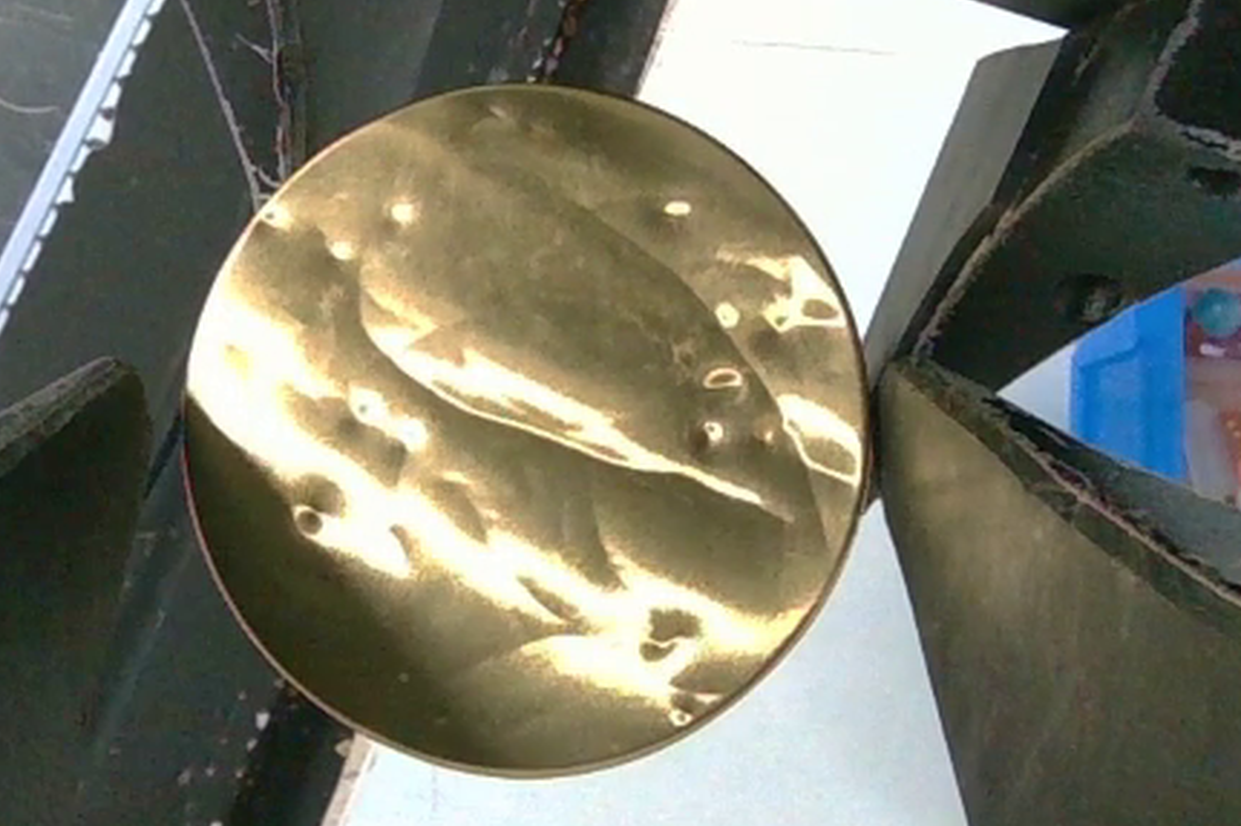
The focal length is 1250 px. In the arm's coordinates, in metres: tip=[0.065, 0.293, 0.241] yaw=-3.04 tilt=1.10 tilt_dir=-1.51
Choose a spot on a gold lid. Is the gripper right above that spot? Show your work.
Gold lid: pixel (531, 372)
Going straight down, the gripper lands at: (505, 386)
Offset right in the image ≈ 0.003 m
Offset up in the image ≈ 0.001 m
Image right, in the arm's axes = (cos(yaw), sin(yaw)) = (cos(-3.04), sin(-3.04)) = (-0.995, -0.101)
Image up, in the arm's axes = (-sin(yaw), cos(yaw)) = (0.101, -0.995)
Move = offset right * image right + offset up * image up = 0.003 * (-0.995, -0.101) + 0.001 * (0.101, -0.995) = (-0.003, -0.001) m
Target = tip + move = (0.065, 0.293) + (-0.003, -0.001) = (0.062, 0.292) m
Distance to move = sqrt((-0.003)^2 + (-0.001)^2) = 0.003 m
Lined up (within 0.02 m)? 0.003 < 0.02, so yes
